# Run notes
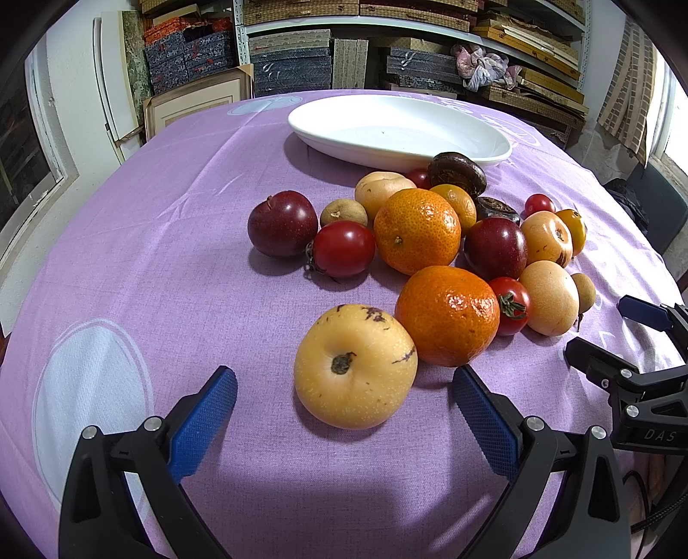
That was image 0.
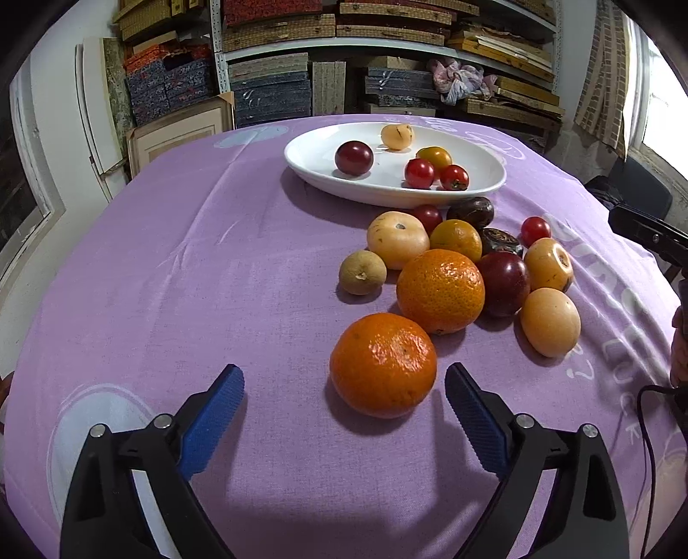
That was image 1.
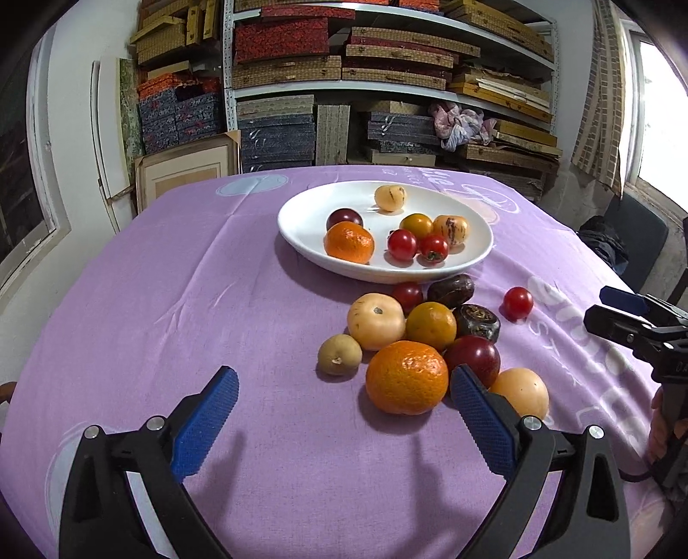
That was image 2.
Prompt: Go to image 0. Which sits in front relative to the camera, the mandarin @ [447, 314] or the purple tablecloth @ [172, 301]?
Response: the mandarin

